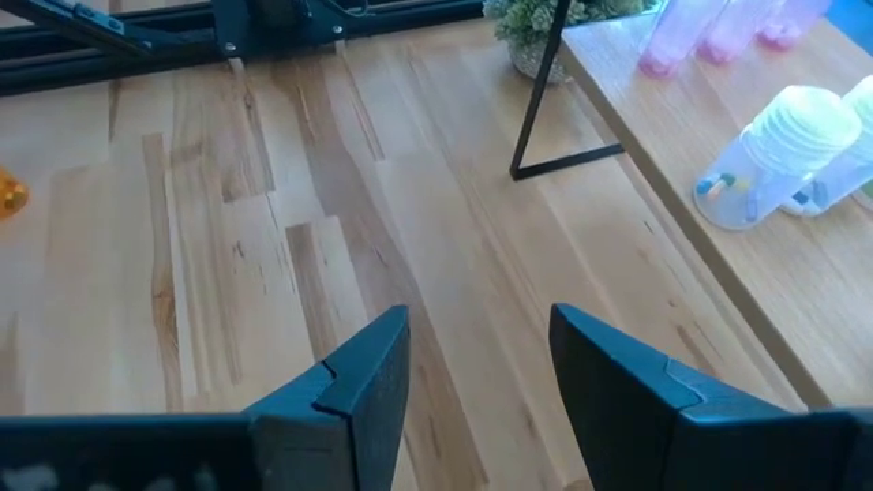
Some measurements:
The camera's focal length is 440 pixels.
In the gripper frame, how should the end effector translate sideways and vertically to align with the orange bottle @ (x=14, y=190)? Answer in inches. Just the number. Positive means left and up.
[13.9, -1.0]
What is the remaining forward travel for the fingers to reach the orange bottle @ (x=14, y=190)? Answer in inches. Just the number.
9.7
